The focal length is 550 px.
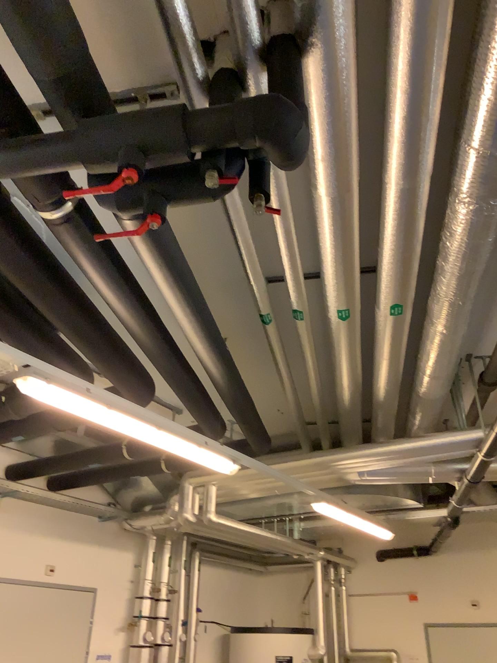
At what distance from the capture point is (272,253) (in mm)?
2512

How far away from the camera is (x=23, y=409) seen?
3.24 metres

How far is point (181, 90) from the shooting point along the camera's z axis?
1906 millimetres

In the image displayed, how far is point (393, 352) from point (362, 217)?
3.61 feet

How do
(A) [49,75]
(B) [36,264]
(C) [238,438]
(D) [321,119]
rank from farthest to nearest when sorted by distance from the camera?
(C) [238,438], (B) [36,264], (D) [321,119], (A) [49,75]

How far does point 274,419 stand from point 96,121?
3186mm

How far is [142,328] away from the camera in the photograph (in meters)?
2.45

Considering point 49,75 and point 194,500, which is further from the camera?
point 194,500

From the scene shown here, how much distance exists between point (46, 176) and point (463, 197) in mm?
1503

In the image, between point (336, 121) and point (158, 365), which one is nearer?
point (336, 121)

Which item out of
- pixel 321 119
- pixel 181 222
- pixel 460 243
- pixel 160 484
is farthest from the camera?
pixel 160 484

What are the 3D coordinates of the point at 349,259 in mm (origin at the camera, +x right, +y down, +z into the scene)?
(469, -302, 2537)

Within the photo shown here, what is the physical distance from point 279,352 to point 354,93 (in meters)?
2.07

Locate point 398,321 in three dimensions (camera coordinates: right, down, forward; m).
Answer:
(0.83, -0.02, 3.04)

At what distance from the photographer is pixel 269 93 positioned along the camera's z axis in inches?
63.1

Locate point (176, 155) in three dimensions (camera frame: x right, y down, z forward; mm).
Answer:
(-178, -422, 1376)

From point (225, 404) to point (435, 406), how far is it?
1.67 meters

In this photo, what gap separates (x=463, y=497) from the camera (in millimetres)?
4598

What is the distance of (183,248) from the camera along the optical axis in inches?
107

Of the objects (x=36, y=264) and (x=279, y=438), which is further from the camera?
(x=279, y=438)

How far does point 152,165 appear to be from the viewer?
1404 millimetres

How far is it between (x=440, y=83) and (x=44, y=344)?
197 cm

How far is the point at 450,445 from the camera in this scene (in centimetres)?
396
